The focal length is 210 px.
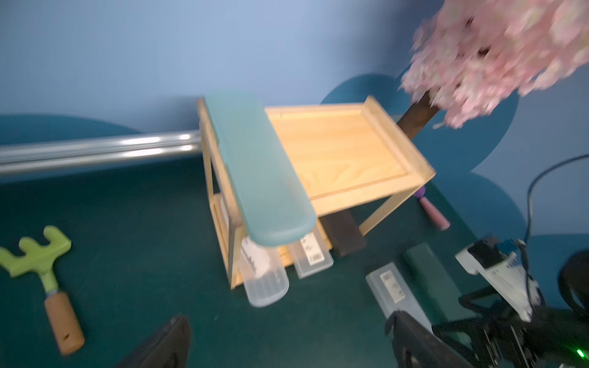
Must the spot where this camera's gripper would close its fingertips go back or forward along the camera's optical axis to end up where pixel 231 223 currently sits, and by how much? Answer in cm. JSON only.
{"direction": "forward", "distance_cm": 10.1}

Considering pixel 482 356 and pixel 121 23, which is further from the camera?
pixel 121 23

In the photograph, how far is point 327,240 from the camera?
0.433m

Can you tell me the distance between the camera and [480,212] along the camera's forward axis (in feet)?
1.992

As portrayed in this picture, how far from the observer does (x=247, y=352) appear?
0.326 m

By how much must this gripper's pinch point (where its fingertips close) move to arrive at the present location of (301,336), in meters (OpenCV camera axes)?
(0.017, 0.177, 0.261)

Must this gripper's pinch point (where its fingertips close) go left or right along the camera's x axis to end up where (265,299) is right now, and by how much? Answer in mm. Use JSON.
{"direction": "left", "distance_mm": 42}

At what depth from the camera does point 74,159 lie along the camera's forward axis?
0.337 m

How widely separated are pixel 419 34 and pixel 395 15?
10.5 centimetres

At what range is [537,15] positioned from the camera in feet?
0.723

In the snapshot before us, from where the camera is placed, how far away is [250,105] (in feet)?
0.855

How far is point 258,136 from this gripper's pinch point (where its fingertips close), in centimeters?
18.6

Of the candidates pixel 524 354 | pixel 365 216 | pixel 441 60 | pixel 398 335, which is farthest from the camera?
pixel 365 216

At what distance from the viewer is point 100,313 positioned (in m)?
0.304

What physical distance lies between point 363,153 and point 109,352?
453mm

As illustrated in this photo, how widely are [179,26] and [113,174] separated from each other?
0.291 metres

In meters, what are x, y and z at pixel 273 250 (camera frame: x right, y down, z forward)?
(-0.033, 0.093, 0.376)

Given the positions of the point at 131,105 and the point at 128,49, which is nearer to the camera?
the point at 128,49

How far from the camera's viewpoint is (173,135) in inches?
15.33

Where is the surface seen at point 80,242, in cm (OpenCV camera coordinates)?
(-35.0, 7.1, 34.0)

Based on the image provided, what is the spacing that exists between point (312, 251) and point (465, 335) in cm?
24.0

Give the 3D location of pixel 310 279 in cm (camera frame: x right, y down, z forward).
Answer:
(3.8, 15.5, 41.0)

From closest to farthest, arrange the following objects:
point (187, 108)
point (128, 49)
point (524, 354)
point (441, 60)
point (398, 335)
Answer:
1. point (398, 335)
2. point (524, 354)
3. point (128, 49)
4. point (441, 60)
5. point (187, 108)

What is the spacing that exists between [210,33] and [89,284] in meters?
0.412

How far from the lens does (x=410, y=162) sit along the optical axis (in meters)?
0.329

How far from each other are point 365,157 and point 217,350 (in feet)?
1.177
